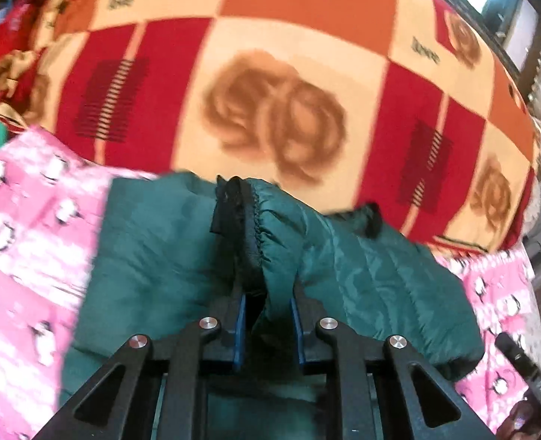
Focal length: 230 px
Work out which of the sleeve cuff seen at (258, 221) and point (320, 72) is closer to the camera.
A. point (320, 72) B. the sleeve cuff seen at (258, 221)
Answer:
B
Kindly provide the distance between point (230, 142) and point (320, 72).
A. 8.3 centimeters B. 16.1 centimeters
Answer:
B
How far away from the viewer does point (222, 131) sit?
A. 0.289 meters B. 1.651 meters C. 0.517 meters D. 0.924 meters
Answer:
A
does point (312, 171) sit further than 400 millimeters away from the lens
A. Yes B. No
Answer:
B
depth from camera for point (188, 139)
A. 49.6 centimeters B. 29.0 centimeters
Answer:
B
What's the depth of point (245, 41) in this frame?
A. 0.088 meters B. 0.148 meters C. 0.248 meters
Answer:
C
